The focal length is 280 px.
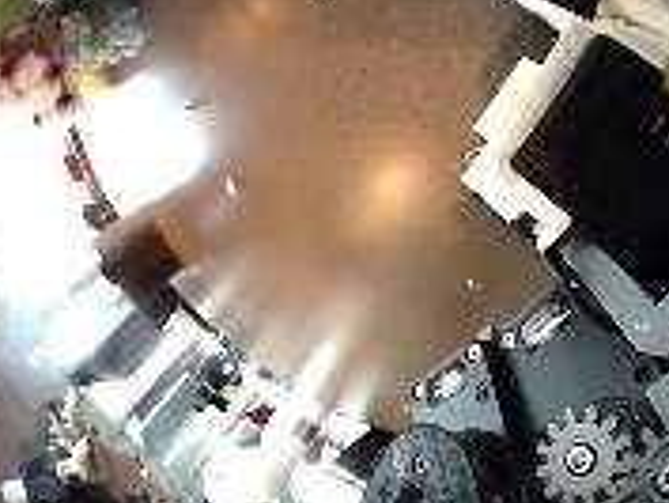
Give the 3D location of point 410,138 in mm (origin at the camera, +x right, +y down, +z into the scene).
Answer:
(22, -33, 77)

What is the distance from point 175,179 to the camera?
20.1cm

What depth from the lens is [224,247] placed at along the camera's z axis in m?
0.225

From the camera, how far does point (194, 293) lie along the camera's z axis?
458 millimetres

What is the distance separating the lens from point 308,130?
0.097 metres

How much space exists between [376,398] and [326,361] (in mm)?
76

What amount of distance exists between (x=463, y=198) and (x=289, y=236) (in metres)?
0.097

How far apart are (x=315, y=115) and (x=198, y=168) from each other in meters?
0.110

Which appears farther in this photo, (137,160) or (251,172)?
(137,160)

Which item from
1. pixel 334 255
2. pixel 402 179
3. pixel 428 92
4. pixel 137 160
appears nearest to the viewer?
pixel 428 92

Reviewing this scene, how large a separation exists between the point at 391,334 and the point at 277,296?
9.8cm

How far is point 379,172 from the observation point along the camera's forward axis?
0.301 ft

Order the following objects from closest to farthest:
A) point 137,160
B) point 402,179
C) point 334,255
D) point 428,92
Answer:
point 428,92 → point 402,179 → point 334,255 → point 137,160

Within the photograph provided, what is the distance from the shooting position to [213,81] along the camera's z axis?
10.8 cm

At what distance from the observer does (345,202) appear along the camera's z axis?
0.112 meters

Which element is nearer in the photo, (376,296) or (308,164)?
(308,164)

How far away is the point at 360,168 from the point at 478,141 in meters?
0.042

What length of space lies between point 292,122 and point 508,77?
0.075 m

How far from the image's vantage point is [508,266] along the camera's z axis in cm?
8.9

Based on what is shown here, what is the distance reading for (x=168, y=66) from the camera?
0.393 feet

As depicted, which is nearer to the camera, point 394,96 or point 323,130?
point 394,96

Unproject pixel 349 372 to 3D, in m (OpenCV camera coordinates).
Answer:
(0.012, 0.117, 0.275)

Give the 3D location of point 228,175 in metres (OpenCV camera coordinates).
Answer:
(-0.058, -0.039, 0.150)
